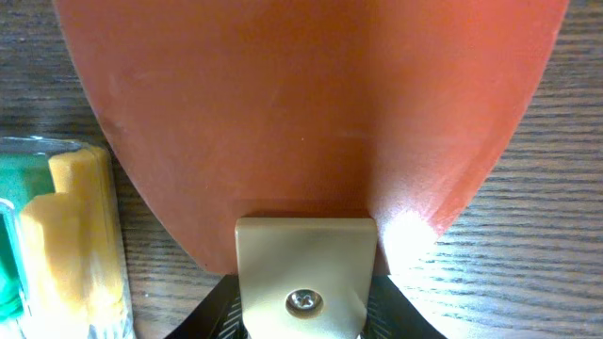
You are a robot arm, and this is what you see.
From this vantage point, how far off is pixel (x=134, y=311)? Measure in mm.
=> 102 millimeters.
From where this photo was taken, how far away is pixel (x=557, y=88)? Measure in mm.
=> 77 millimeters.
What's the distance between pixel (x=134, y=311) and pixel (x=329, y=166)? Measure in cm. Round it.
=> 8 centimeters.
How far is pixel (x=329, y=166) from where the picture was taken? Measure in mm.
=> 73 millimeters.
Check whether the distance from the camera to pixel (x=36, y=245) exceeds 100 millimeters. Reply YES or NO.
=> NO.
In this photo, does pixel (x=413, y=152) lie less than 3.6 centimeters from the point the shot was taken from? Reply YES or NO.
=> NO.
